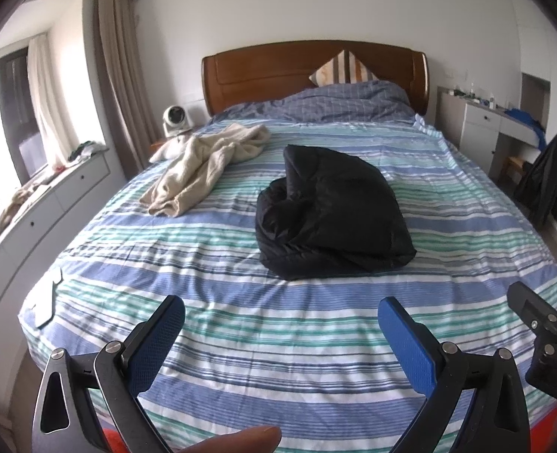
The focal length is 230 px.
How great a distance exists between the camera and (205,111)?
6.389 feet

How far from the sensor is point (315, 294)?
37.7 cm

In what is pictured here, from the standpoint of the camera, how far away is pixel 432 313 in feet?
0.988

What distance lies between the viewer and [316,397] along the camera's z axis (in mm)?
236

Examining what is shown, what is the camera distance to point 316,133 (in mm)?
1096

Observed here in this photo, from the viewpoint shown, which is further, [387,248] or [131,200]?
[131,200]

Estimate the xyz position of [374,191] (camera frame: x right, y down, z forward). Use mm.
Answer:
(189, -70, 424)

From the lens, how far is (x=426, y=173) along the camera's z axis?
69.4 cm

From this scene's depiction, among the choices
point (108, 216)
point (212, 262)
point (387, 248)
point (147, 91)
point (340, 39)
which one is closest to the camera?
point (387, 248)

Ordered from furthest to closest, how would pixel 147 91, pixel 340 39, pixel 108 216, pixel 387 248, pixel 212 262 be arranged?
pixel 147 91
pixel 340 39
pixel 108 216
pixel 212 262
pixel 387 248

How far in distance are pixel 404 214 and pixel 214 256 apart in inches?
18.23

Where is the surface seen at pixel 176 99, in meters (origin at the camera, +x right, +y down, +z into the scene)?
(-1.005, -1.263, 1.876)

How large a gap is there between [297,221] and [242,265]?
16.5 cm

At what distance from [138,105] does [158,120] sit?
0.318m

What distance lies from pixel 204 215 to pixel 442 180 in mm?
777

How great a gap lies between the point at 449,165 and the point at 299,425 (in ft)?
3.256

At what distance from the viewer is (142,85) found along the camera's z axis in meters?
1.697

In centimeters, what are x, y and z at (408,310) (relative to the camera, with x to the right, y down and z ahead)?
(21.4, 13.6, 31.6)

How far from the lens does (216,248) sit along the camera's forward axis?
486 mm

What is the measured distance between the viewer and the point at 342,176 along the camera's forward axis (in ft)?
1.446

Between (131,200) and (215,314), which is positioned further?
(131,200)

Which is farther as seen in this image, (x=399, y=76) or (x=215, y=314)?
(x=399, y=76)

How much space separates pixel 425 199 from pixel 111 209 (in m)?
1.043
